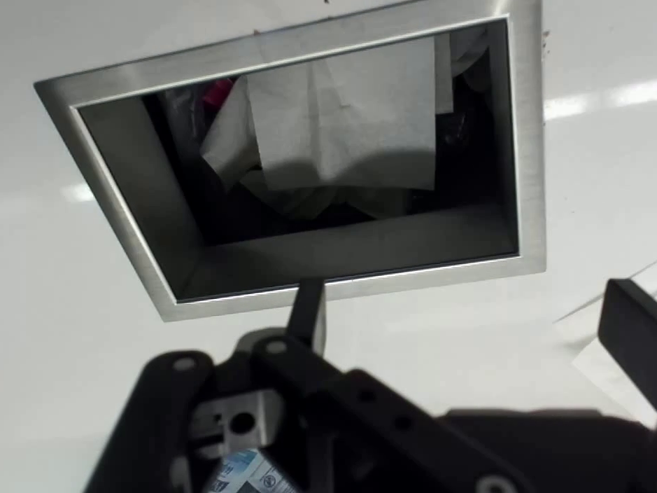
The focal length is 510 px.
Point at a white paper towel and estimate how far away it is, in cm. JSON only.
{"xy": [344, 106], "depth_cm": 41.9}
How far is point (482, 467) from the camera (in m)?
0.072
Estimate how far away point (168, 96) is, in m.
0.472
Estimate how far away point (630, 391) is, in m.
0.424
